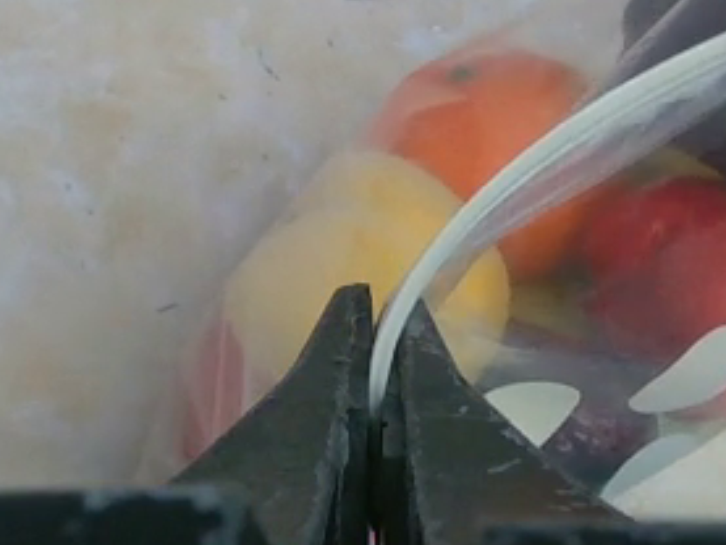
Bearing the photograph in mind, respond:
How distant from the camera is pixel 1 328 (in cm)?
34.4

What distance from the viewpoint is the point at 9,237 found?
0.353 m

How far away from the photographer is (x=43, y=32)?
37.8cm

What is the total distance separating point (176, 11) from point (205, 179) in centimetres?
7.1

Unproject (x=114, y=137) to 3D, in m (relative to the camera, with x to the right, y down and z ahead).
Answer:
(-0.091, -0.050, 0.371)

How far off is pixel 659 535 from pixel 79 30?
379mm

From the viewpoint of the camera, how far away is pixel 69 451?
337mm

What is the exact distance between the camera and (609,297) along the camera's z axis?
9.08 inches

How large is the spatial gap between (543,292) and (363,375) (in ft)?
0.407

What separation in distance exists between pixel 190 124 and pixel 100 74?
38 millimetres

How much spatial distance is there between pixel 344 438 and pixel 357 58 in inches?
12.60

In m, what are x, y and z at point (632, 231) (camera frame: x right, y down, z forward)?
(0.061, -0.009, 0.231)

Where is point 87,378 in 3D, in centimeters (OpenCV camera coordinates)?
(-9.1, 3.5, 34.5)

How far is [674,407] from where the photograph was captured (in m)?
0.227

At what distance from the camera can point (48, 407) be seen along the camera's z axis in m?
0.340

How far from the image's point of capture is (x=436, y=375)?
4.34 inches

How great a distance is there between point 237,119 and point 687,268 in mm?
203

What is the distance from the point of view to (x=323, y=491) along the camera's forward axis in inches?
3.20
